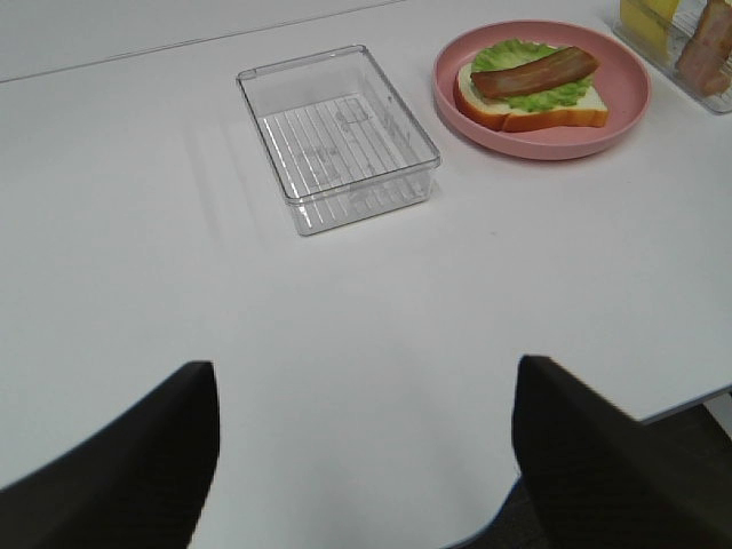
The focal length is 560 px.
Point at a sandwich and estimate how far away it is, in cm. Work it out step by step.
Position in the image: (519, 86)
Edge pixels: (454, 85), (591, 85)
Span in the image = 591 - 454 = 137 px
True span ≈ 13.1 cm
Depth = focal length * true span / span in the image = 560 * 13.1 / 137 = 53.5 cm
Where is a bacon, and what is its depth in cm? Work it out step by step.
Position in the image: (567, 65)
Edge pixels: (478, 90), (595, 58)
Span in the image = sqrt((595 - 478)^2 + (90 - 58)^2) = 121 px
True span ≈ 12.4 cm
Depth = focal length * true span / span in the image = 560 * 12.4 / 121 = 57.4 cm
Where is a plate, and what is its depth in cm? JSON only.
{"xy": [621, 80], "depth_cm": 57.4}
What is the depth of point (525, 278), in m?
0.44
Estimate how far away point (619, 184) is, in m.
0.50
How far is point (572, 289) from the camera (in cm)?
43.3
